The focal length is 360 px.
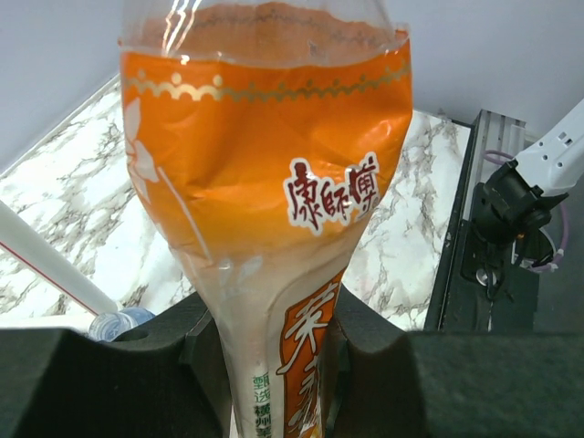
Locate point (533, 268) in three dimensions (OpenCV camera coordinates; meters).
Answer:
(0.374, 0.071, 0.555)

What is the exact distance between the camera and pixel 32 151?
0.625m

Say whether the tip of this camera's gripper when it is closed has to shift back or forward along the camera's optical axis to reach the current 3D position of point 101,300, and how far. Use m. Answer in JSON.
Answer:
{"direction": "forward", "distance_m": 0.246}

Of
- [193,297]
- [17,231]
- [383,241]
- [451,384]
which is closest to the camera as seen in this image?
[451,384]

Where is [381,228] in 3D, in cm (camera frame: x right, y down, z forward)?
(14.1, 0.8, 58.2)

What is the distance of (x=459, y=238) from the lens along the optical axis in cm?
57.6

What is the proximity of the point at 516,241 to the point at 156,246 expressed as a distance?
56.9cm

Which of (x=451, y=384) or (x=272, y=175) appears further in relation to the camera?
(x=272, y=175)

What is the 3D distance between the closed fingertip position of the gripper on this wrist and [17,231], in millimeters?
232

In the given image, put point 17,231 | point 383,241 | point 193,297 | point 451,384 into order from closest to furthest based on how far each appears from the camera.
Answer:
point 451,384, point 193,297, point 17,231, point 383,241

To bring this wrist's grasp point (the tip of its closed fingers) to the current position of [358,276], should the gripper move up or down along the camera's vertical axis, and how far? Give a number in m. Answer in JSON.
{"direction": "down", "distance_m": 0.061}

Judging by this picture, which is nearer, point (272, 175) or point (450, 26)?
point (272, 175)

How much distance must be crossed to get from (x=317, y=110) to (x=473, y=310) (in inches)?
21.22

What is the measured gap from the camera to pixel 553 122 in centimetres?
71.2

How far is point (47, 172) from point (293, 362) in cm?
67.6

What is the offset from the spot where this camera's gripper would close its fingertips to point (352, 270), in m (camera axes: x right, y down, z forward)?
(0.093, 0.052, 0.388)

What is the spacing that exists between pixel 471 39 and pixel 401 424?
30.61 inches

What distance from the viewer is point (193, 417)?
0.230ft

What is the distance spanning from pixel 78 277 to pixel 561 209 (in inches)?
29.22

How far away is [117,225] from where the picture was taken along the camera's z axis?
0.553m

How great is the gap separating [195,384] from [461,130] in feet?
2.554

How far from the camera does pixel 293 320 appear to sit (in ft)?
0.249

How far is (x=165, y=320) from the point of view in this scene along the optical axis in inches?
3.36

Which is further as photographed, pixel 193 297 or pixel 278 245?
pixel 193 297

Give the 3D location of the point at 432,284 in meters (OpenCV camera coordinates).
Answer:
(0.206, 0.091, 0.534)

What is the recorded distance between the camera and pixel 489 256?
21.88 inches

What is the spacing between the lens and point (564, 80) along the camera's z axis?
64.7 centimetres
